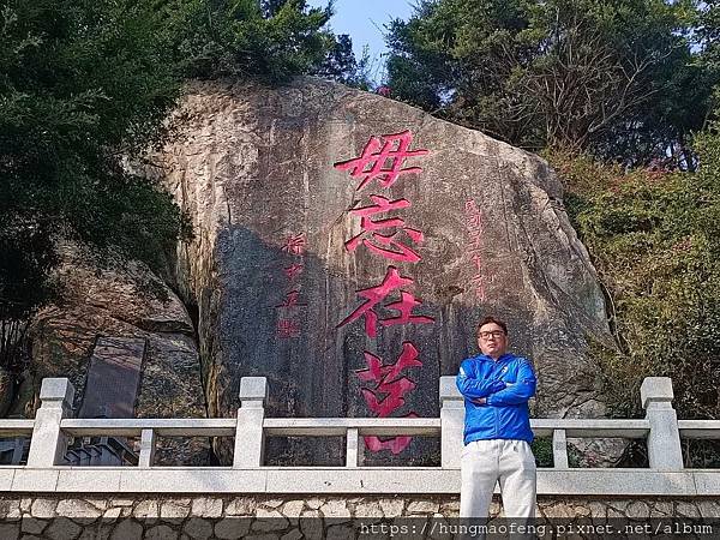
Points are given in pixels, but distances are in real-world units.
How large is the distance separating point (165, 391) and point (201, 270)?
1369 mm

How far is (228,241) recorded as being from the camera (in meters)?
9.00

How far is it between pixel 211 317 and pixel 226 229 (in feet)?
3.43

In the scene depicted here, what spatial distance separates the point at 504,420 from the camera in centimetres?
389

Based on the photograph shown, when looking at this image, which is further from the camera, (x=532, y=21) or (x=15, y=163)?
(x=532, y=21)

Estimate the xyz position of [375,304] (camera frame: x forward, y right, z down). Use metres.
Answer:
(8.23, 0.15, 0.33)

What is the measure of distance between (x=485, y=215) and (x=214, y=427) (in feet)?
15.3

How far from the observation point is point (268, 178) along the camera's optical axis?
31.3 feet

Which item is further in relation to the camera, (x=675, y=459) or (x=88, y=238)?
(x=88, y=238)

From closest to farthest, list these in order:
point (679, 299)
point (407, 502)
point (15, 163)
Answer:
point (407, 502) < point (15, 163) < point (679, 299)

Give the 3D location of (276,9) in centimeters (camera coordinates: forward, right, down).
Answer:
(1433, -140, -439)

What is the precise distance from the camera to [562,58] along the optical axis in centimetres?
1359

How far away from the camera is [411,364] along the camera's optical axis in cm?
777

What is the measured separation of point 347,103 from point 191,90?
2.35m

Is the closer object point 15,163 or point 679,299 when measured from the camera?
point 15,163

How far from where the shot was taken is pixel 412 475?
4.86 meters

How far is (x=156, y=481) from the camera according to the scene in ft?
16.2

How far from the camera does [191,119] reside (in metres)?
10.8

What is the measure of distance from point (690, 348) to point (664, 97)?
802 centimetres

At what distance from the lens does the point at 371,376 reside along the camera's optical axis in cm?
772

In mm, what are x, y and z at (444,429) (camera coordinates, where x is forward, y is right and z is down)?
(4957, 493, 926)

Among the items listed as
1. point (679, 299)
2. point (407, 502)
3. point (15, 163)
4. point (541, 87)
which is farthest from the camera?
point (541, 87)

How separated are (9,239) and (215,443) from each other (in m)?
2.71
